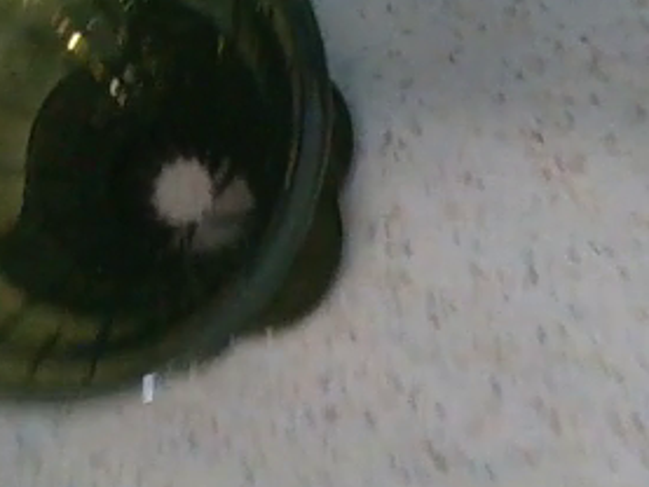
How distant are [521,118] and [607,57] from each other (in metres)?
0.025

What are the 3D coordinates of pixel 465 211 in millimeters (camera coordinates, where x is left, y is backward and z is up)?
(-34, -232, 8)

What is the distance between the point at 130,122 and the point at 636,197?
0.123m

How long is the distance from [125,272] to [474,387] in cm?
8.9

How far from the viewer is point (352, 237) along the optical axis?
0.236 meters

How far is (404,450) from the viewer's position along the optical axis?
228 millimetres

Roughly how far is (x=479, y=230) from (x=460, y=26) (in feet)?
0.173

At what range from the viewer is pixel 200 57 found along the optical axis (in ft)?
0.659

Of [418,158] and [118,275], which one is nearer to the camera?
[118,275]

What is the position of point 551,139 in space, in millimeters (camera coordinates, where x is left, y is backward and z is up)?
(-55, -230, 26)

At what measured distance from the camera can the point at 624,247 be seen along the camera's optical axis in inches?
8.83

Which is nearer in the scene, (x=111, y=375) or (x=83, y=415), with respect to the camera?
(x=111, y=375)

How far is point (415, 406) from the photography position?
0.229m

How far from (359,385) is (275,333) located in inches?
0.99

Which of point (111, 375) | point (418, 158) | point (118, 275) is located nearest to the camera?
point (111, 375)

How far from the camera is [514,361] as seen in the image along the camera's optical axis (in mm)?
226

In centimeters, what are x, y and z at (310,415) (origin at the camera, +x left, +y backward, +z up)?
(0.4, -23.3, -4.3)

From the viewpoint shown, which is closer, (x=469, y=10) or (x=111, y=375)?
(x=111, y=375)

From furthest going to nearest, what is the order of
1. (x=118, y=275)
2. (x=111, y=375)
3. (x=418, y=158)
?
(x=418, y=158), (x=118, y=275), (x=111, y=375)

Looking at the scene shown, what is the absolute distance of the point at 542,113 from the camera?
231 millimetres

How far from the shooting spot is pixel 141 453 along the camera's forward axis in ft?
0.784

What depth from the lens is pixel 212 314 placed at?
156mm

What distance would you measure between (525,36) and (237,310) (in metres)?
0.120
